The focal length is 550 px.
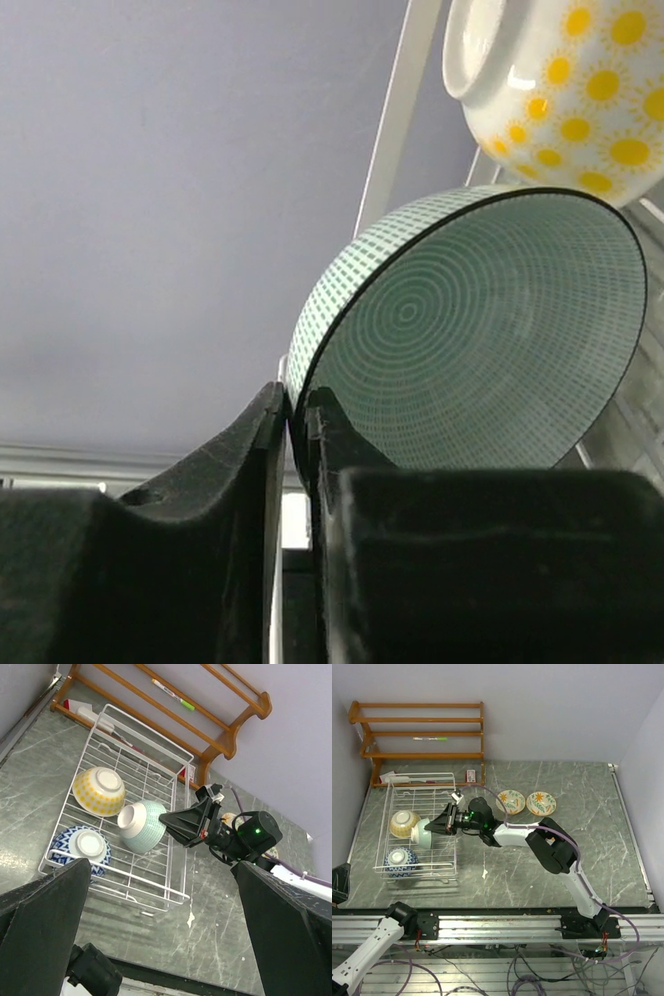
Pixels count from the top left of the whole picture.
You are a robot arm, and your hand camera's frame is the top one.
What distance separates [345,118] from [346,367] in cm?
31.9

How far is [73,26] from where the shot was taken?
1.245ft

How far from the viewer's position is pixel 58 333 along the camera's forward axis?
582mm

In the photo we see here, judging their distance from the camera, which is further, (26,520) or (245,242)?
(245,242)

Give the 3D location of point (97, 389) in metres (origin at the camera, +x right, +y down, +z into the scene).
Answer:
(-0.282, 0.069, 0.647)

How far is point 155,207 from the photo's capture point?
483mm

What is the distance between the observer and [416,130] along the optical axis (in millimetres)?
449

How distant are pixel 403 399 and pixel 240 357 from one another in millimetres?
450

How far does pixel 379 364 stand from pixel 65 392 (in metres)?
0.576

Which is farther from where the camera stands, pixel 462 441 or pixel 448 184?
pixel 448 184

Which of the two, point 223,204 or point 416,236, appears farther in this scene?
point 223,204

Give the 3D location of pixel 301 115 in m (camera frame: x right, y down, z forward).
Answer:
(-0.024, -0.174, 0.433)

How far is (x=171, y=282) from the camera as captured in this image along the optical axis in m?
0.544

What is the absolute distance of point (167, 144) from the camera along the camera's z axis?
0.444 m

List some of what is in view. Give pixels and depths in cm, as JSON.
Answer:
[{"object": "yellow bowl", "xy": [601, 84], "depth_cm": 14.8}]

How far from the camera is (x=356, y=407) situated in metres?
0.186

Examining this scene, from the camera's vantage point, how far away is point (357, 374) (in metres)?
0.182

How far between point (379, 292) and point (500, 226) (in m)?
0.040
